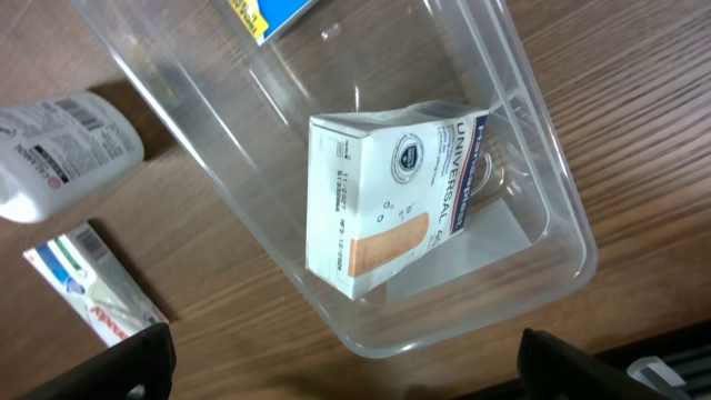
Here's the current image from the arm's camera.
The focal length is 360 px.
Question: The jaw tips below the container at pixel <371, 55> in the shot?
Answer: yes

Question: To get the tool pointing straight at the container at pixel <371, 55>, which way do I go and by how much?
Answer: 0.011 metres right / 0.060 metres up

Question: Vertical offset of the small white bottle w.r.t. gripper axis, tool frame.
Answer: 0.016 metres up

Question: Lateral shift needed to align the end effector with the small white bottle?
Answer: 0.163 metres left

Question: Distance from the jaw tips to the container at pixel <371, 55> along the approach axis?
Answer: roughly 0.167 metres

